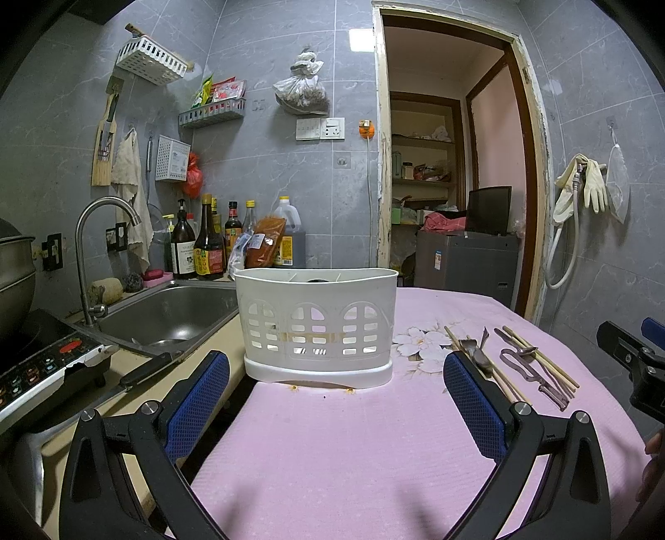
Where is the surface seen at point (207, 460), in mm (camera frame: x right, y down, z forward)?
(-108, 153, 158)

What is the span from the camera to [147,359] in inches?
11.19

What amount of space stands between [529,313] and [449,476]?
1077 millimetres

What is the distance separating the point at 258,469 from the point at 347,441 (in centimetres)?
8.3

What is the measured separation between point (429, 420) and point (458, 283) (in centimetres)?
116.2

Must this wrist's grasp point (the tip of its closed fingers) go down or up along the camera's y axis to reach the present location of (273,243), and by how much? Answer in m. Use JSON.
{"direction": "up", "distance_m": 0.149}

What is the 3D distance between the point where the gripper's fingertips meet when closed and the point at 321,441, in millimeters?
128

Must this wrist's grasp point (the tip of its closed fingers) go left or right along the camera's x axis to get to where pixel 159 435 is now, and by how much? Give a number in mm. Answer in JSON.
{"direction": "left", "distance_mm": 54}

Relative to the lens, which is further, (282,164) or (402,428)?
(282,164)

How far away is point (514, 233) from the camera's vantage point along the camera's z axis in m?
1.195

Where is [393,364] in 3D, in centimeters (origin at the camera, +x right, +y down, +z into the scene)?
(7.9, 11.2, 32.2)

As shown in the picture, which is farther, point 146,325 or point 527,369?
point 146,325

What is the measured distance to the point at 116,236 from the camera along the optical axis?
0.505 m

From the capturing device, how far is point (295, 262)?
816 mm

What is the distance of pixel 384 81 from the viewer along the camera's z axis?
726 millimetres

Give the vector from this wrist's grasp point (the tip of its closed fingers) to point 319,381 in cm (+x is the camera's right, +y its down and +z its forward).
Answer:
(-1.6, 7.9, 14.2)

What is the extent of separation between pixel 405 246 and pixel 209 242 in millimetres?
1747

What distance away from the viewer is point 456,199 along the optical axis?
6.270 feet

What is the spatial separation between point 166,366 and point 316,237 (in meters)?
0.691

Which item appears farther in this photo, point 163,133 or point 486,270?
point 486,270

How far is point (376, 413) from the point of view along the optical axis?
0.765 ft

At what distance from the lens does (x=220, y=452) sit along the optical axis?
6.67 inches

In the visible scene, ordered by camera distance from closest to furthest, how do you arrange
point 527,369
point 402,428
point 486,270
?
point 402,428
point 527,369
point 486,270

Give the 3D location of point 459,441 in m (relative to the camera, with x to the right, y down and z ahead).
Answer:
(0.115, 0.148, 0.179)

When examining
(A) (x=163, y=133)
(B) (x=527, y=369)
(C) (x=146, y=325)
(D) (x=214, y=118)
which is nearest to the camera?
(B) (x=527, y=369)

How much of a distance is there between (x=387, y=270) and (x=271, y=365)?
6.95 inches

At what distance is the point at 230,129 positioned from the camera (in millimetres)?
809
